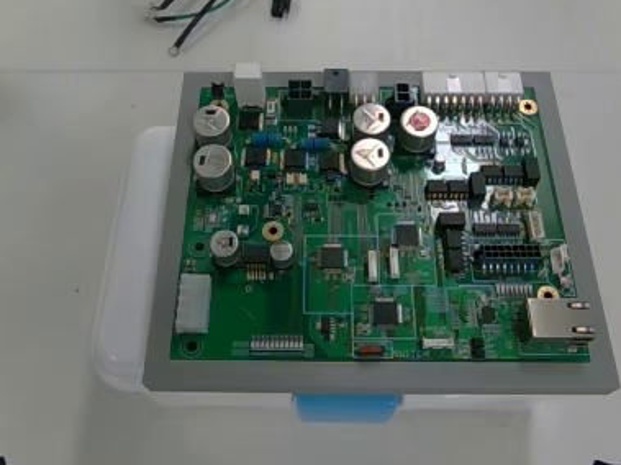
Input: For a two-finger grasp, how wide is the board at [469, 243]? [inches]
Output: 6.7 in
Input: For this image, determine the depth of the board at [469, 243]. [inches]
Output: 11.4 in
